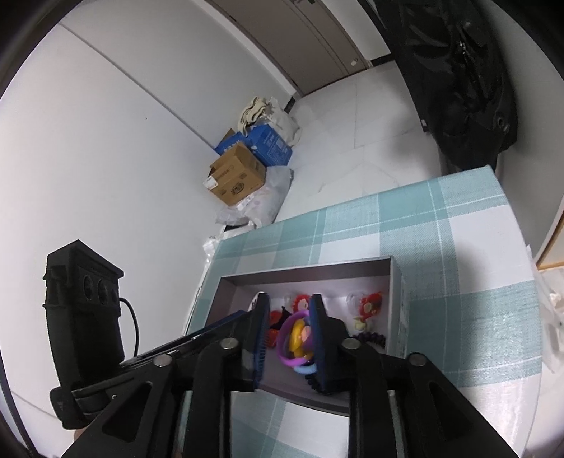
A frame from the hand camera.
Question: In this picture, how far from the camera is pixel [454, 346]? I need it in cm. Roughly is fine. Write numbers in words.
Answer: Eleven centimetres.

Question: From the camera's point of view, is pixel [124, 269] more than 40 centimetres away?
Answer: Yep.

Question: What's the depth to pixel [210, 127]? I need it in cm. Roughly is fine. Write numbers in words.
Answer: One hundred thirty centimetres.

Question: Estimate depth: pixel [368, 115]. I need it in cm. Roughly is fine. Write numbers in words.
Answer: One hundred fifteen centimetres.

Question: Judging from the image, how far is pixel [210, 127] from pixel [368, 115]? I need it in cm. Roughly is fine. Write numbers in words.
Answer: One hundred one centimetres.

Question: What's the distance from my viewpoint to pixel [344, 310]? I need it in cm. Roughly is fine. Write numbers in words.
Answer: Eighteen centimetres.

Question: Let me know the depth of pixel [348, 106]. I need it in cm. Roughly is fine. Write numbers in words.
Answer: One hundred thirty-eight centimetres.

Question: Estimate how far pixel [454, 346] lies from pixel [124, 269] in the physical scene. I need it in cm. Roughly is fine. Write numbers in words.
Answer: One hundred eleven centimetres.

